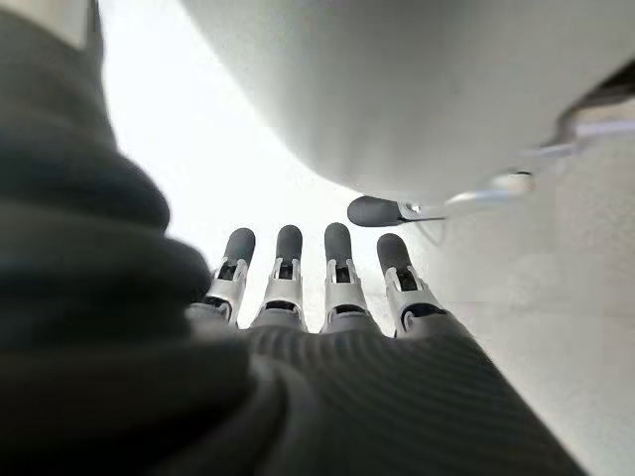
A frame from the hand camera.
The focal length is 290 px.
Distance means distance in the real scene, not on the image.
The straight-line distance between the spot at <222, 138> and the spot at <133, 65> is 21.9 centimetres.
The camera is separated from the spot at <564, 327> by 56.2 centimetres.
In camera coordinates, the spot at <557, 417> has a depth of 61.3 centimetres.
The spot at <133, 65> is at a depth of 60.2 centimetres.
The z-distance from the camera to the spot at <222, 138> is 67.8 centimetres.
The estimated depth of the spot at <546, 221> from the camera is 51.7 centimetres.
